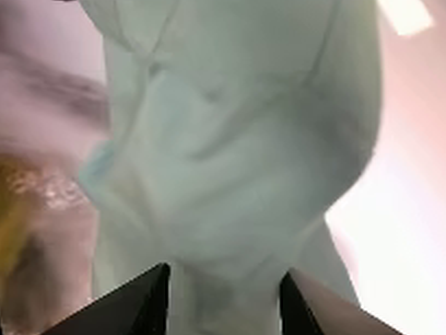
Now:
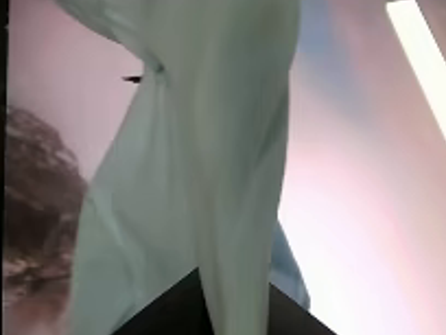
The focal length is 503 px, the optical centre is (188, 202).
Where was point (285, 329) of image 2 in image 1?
on the gripper
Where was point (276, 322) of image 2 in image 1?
on the gripper
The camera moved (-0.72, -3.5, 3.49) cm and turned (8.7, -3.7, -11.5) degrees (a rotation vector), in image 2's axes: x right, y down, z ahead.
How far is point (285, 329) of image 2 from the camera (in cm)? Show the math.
Same point in image 1: it moves with the camera, so can't triangulate
Estimated depth: about 11.5 cm
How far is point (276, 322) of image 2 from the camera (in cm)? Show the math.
Same point in image 1: it moves with the camera, so can't triangulate
Estimated depth: about 12.0 cm
